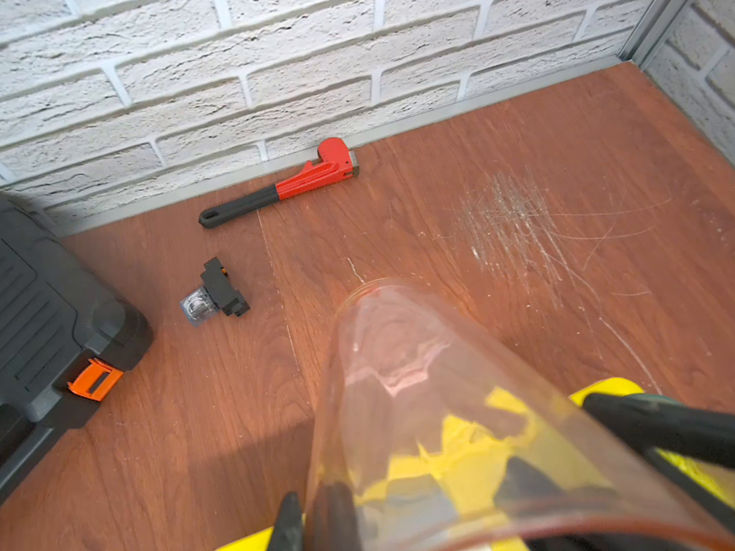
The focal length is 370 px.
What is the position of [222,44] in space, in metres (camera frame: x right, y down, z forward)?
(-0.163, -0.239, 0.407)

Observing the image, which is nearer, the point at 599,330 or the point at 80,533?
the point at 80,533

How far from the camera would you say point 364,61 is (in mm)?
499

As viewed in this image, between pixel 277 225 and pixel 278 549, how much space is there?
445 millimetres

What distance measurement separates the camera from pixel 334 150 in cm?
51.6

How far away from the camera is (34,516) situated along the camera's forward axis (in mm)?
327

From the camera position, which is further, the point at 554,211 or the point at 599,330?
the point at 554,211

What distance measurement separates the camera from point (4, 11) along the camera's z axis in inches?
12.02

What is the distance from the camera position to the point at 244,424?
1.247 ft

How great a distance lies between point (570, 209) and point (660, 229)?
0.102 meters

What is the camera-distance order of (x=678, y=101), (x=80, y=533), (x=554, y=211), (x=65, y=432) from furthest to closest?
(x=678, y=101) > (x=554, y=211) > (x=65, y=432) > (x=80, y=533)

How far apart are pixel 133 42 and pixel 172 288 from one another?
0.252 m

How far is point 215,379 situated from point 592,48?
71.6 cm

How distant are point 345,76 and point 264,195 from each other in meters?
0.181

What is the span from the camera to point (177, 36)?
383 mm

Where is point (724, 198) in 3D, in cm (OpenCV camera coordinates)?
(43.2, -8.7, 53.1)

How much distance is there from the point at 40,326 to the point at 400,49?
51.9 cm

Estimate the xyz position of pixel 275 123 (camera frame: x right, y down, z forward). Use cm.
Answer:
(-13.1, -19.6, 51.4)

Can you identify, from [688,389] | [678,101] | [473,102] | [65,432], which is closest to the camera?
[65,432]

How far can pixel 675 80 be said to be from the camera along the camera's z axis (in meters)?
0.645

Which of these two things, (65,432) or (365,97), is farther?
(365,97)

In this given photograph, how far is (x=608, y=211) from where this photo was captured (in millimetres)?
517

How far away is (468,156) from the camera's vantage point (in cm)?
54.7
